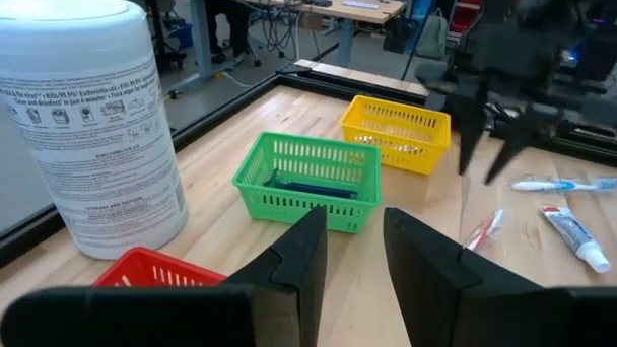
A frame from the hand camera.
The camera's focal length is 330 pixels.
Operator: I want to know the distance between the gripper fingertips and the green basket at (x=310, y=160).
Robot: 0.318m
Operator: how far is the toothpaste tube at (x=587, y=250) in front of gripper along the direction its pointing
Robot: 0.205m
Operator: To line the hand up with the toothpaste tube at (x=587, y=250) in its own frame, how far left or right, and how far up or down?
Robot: right by 0.270m, down by 0.149m
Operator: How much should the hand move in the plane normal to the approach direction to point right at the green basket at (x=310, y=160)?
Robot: left by 0.034m, down by 0.081m
